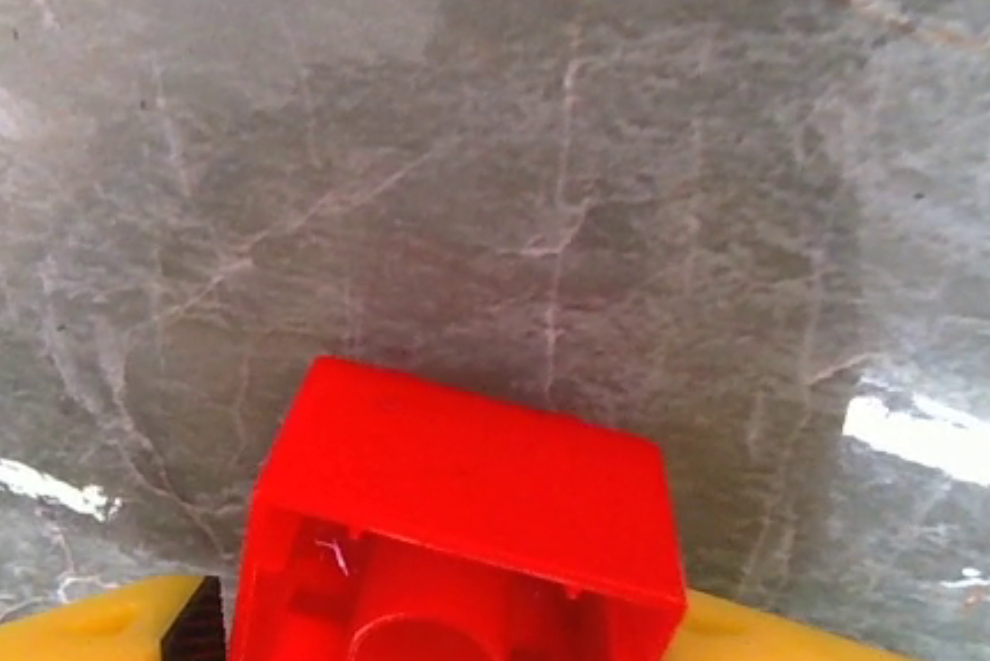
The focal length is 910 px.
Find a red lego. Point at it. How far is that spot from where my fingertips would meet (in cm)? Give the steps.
Where the fingertips would meet: pixel (400, 618), depth ≈ 9.4 cm
Red lego: pixel (463, 593), depth ≈ 7.4 cm
Forward = object depth − fingertip depth = 7.4 − 9.4 = -2.0 cm
Right of the fingertips ≈ 0.5 cm
Down from the fingertips ≈ -0.9 cm
Distance = √(forward² + right² + down²) = √((-2.0)² + 0.5² + (-0.9)²) = 2.2 cm
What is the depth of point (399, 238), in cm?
8.0
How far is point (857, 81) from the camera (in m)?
0.068
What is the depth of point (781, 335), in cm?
7.8
